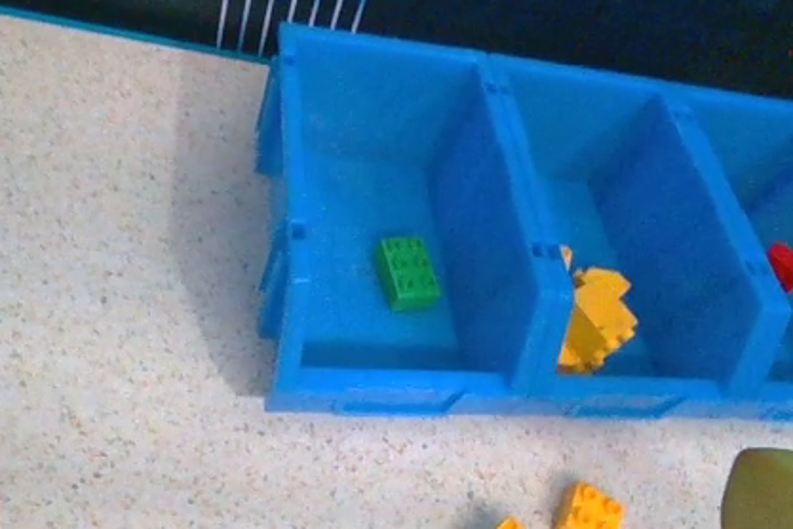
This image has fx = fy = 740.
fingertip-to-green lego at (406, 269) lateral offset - 0.034 meters to the right
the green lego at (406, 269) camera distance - 0.512 meters
